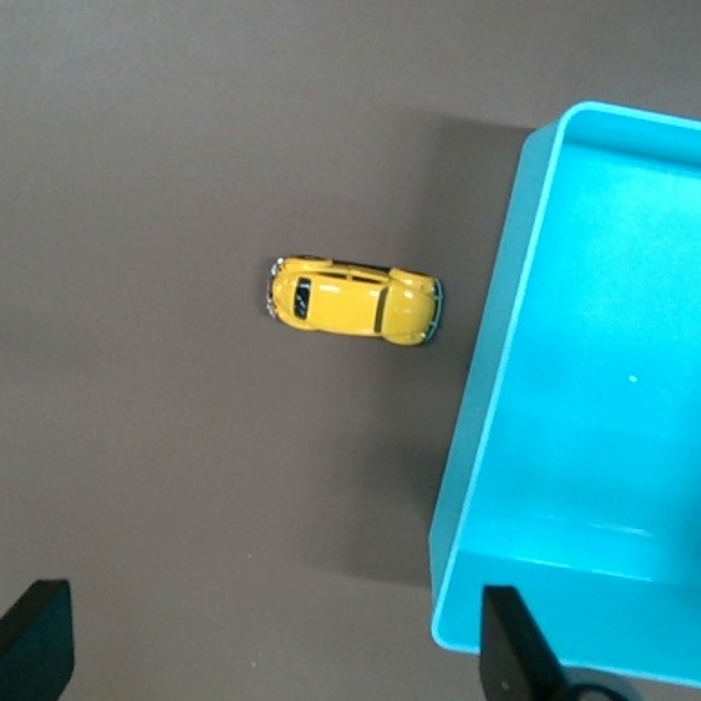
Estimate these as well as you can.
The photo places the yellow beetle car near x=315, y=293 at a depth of 42.6cm.
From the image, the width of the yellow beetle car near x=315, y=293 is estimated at 4.3cm.
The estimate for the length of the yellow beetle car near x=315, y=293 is 11.1cm.
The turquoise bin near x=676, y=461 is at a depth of 48.8cm.
